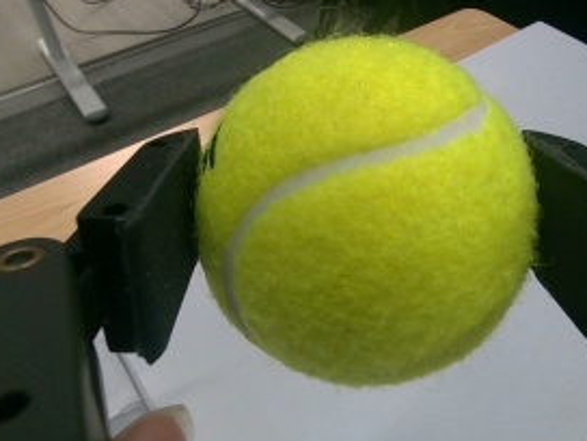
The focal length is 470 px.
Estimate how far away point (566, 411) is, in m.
0.267
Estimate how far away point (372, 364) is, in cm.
8.4
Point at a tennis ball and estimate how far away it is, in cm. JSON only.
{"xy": [367, 208], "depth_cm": 7.7}
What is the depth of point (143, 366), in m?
0.271
